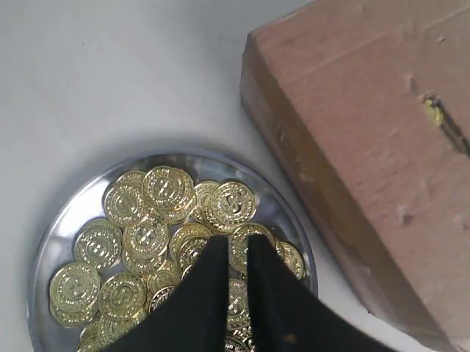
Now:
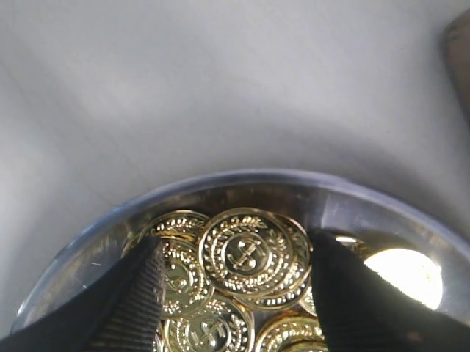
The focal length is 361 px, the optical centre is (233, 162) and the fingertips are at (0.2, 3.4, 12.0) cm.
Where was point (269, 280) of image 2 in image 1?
[174, 200]
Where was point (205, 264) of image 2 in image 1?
[144, 193]
